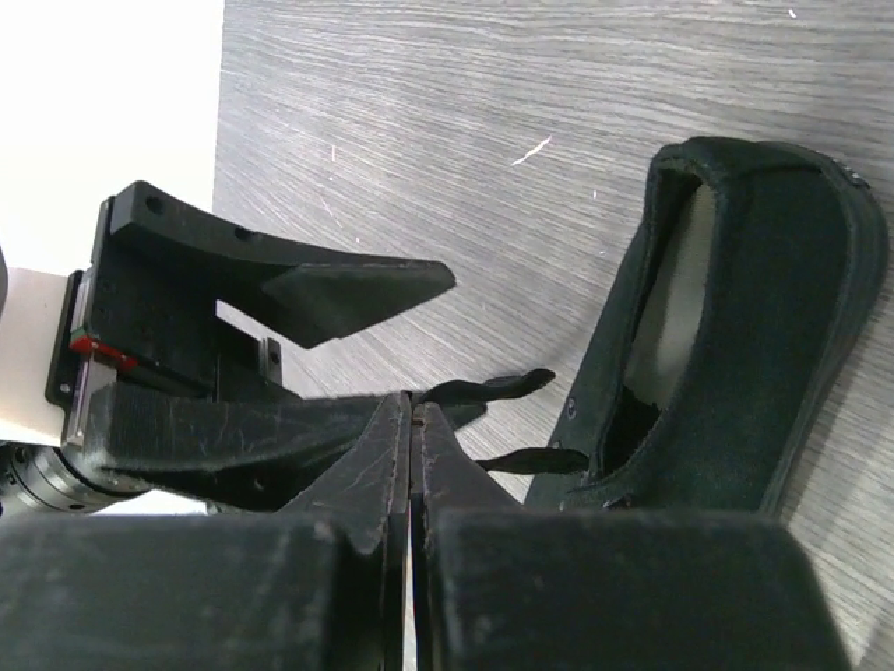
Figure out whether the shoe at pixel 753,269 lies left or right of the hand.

Right

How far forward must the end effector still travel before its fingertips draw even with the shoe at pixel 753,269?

Approx. 2.7 centimetres

